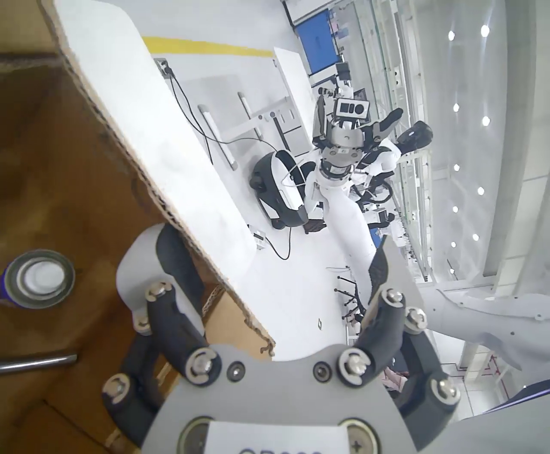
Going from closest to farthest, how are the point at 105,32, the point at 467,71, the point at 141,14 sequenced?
the point at 105,32 < the point at 141,14 < the point at 467,71

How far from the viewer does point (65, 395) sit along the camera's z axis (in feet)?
0.564

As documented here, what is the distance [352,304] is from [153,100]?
13.576 feet

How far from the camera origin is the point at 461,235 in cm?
615.3

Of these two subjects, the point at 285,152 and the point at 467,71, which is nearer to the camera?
the point at 285,152

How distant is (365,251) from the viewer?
0.484 m

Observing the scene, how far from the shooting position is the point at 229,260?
0.495 meters

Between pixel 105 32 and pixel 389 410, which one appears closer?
pixel 389 410

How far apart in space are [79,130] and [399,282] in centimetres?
24.2

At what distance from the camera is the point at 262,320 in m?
1.553

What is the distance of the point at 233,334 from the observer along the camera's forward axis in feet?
0.719

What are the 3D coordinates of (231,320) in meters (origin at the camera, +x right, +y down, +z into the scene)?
(-0.052, 0.102, 0.223)

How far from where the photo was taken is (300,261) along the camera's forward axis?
248.1 cm

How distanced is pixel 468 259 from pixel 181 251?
8585mm

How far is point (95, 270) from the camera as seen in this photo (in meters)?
0.243

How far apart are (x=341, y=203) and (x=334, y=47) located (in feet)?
19.523

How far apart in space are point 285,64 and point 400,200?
21.088ft

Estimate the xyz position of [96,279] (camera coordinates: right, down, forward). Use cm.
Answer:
(-22.5, 6.4, 24.2)

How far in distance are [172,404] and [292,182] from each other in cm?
186.4

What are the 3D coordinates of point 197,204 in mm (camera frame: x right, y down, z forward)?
(-173, -47, 432)

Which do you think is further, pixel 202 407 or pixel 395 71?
pixel 395 71

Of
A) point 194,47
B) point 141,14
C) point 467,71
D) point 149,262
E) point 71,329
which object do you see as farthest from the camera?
point 467,71

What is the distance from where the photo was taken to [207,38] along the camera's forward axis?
172.3cm
